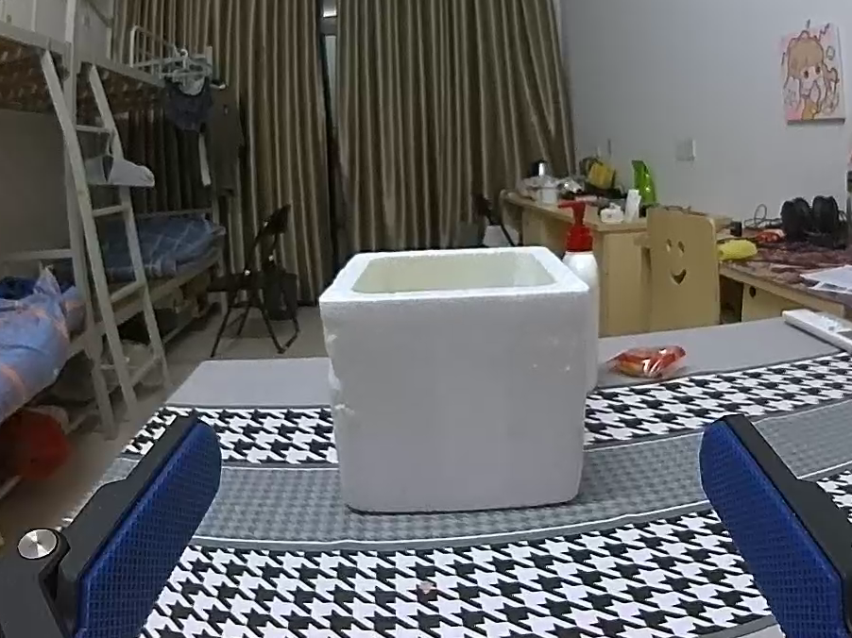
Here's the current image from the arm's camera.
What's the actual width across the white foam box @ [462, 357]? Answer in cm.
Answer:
17.0 centimeters.
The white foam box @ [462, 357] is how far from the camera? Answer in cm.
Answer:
36.3 centimeters.
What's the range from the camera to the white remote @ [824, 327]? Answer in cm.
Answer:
67.7 centimeters.
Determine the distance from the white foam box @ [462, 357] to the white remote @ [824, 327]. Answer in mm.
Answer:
587 millimeters.
